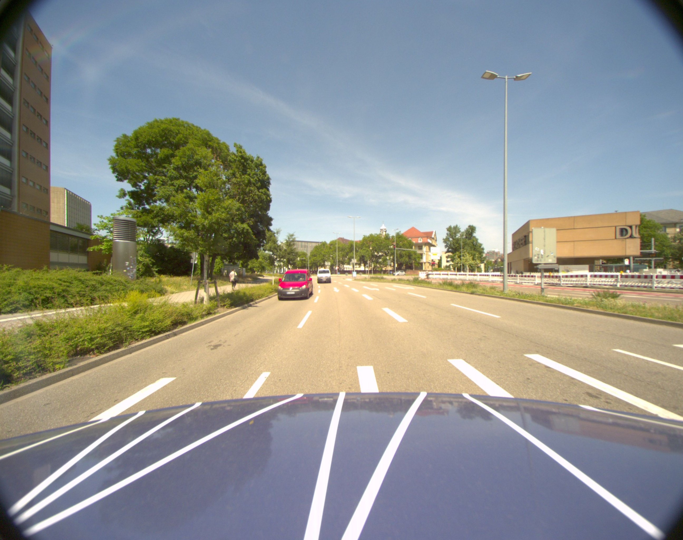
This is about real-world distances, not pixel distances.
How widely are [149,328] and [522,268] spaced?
1607 inches

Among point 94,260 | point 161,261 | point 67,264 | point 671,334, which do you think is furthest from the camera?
point 161,261

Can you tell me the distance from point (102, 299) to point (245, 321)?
7217mm

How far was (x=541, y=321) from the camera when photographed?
7.26 m

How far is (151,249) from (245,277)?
12.7 m

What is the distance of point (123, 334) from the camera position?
5518mm

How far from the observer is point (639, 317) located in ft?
21.7

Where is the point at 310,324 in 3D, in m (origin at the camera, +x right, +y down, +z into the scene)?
(-1.05, 1.68, 7.86)

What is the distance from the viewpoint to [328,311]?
10279 millimetres

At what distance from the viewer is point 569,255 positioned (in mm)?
27657

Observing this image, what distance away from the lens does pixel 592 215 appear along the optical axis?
87.7 feet

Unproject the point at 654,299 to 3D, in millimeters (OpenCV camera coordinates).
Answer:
(15767, 1336, 12136)

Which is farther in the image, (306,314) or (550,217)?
(550,217)

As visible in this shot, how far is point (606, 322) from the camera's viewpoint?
6796 mm

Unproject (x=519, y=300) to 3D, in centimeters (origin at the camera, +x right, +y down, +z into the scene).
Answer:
(785, 126, 1067)

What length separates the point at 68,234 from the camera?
19.4 meters

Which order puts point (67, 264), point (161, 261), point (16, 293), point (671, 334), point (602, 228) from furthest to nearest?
1. point (161, 261)
2. point (602, 228)
3. point (67, 264)
4. point (16, 293)
5. point (671, 334)

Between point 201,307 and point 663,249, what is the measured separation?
396 ft

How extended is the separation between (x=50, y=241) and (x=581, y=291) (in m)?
38.0

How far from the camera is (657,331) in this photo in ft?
19.2

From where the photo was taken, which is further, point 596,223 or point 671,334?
point 596,223

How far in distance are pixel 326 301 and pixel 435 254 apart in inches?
1487
